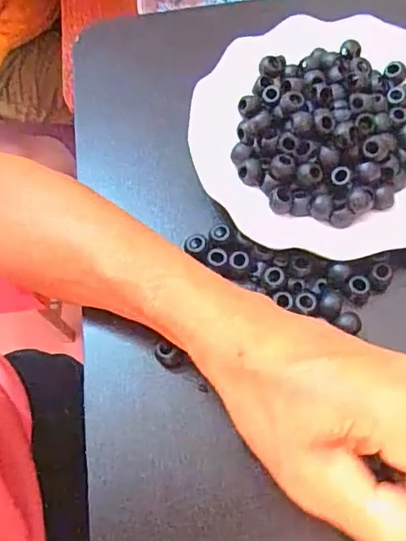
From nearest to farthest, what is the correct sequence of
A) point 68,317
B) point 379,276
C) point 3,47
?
point 379,276, point 3,47, point 68,317

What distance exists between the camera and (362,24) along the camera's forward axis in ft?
1.181

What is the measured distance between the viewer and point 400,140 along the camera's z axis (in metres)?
0.321

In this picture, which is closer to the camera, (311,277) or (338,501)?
(338,501)

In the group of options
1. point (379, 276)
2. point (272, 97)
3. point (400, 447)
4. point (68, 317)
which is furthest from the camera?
point (68, 317)

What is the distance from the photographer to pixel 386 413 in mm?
182

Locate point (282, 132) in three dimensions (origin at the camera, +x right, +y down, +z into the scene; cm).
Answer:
(4.9, -8.5, 32.4)

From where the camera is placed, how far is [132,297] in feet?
0.874

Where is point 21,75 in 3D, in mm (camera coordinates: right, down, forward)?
(-312, -339, 947)

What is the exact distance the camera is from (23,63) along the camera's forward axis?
928 millimetres

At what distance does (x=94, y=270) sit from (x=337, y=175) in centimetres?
15.1

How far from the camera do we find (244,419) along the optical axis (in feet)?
0.689

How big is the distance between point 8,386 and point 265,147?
0.911 feet

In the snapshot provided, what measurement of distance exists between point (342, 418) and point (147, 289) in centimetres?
11.2

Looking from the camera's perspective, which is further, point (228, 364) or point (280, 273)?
point (280, 273)

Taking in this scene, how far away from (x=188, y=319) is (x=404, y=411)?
0.328 ft

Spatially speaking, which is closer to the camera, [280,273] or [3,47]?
[280,273]

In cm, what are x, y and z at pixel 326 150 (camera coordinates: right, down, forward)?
(7.4, -7.1, 31.1)

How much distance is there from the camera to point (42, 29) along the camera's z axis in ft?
2.880

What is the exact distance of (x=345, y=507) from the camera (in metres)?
0.187

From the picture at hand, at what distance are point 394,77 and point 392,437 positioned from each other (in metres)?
0.260

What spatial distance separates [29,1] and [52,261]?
0.708 m

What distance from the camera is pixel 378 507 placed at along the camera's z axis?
0.601 ft
